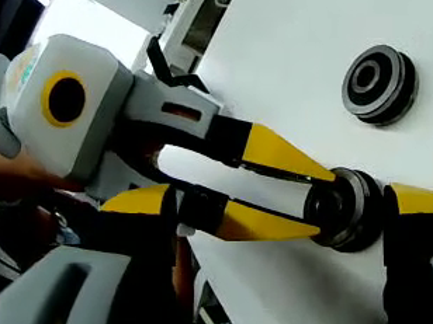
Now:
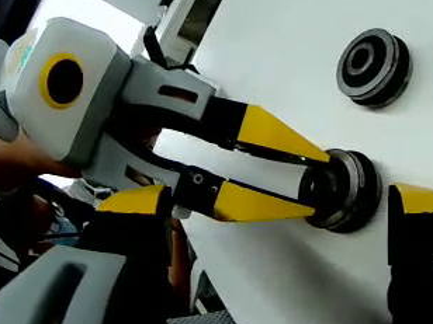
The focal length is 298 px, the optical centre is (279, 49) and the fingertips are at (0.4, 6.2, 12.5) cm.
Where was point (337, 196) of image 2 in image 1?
[342, 215]
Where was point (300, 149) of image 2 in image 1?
[305, 168]
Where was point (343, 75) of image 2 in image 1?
[349, 92]
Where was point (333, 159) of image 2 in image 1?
[339, 178]
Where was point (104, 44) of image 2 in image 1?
[106, 61]
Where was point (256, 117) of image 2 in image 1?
[261, 136]
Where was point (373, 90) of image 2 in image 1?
[379, 108]
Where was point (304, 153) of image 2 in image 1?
[309, 172]
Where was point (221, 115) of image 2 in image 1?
[225, 134]
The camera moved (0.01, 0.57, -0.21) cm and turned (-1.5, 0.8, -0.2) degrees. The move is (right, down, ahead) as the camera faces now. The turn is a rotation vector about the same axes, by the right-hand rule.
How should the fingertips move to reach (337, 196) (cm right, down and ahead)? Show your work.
In image 1: (342, 215)
Lens distortion: too large to triangulate
Depth by eye ≈ 12.3 cm
Right of the camera ≈ 2.6 cm
Down from the camera ≈ 6.7 cm
Offset = (right, down, depth) - fingertips = (2.6, 6.7, 12.3) - (0.4, 6.2, 12.5) = (2.2, 0.5, -0.2) cm
Between the fingers? maybe
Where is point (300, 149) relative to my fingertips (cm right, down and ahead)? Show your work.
In image 1: (305, 168)
Lens distortion: too large to triangulate
Depth by eye ≈ 13.6 cm
Right of the camera = (x - centre x) * depth / focal length = (300 - 279) * 13.6 / 298 = 1.0 cm
Down from the camera = (y - centre y) * depth / focal length = (149 - 49) * 13.6 / 298 = 4.6 cm
Offset = (right, down, depth) - fingertips = (1.0, 4.6, 13.6) - (0.4, 6.2, 12.5) = (0.6, -1.6, 1.1) cm
Between the fingers? maybe
